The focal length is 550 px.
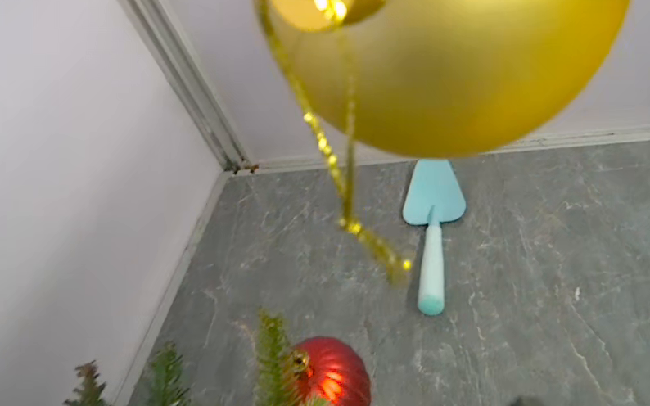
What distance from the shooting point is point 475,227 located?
621 millimetres

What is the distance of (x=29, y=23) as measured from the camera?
571mm

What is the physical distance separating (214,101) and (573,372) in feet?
1.833

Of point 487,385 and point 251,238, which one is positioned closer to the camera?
point 487,385

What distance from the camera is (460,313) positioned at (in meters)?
0.564

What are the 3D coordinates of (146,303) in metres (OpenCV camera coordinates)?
(-0.219, 0.111, 0.725)

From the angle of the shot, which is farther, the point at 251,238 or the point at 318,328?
the point at 251,238

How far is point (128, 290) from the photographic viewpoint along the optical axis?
69.7 centimetres

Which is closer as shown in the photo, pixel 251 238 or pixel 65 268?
pixel 65 268

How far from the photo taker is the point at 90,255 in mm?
646

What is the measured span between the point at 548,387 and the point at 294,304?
0.277m

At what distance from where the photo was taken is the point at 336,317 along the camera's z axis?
61.6 centimetres

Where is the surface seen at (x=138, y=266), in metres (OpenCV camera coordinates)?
(-0.228, 0.068, 0.714)

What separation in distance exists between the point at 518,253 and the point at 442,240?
8.4 cm

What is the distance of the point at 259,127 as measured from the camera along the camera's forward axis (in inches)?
32.38

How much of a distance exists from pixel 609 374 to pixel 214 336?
40.7 cm

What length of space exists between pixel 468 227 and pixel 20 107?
0.486 m

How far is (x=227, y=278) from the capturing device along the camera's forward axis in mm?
706

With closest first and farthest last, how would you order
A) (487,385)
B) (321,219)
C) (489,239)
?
(487,385)
(489,239)
(321,219)

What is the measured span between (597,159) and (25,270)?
2.023ft

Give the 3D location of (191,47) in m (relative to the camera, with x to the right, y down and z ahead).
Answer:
(-0.180, -0.202, 0.743)

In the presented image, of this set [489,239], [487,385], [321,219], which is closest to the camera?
[487,385]

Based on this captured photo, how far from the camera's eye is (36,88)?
58.1 cm
